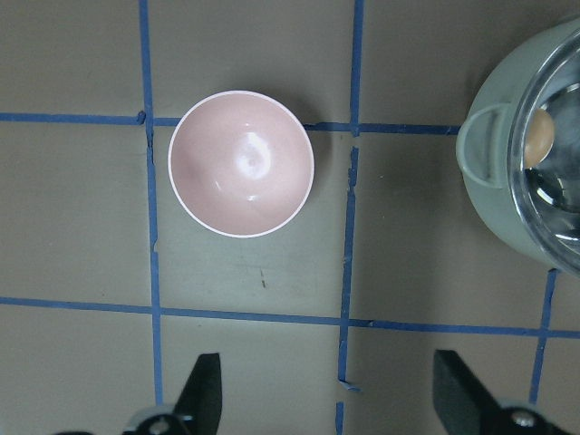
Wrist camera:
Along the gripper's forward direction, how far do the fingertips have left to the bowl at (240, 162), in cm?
Moving straight along its axis, the tool tip reaches the level of the bowl at (240, 162) after 33.7 cm.
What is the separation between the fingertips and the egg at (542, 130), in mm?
From the fingertips, the distance to the egg at (542, 130) comes to 351 mm.
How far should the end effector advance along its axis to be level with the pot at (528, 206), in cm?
The axial distance from the jaws to the pot at (528, 206) is 19.9 cm.
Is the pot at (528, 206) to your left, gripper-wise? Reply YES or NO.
NO
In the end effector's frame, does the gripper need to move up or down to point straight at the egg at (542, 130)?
For pointing at the egg at (542, 130), the required vertical shift in the gripper's own frame is up.
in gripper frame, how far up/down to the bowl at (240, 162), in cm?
The gripper's vertical error to the bowl at (240, 162), expressed in its own frame, is 8.8 cm up.
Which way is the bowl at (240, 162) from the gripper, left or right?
Aligning the TCP with the bowl at (240, 162) requires a shift to the left.
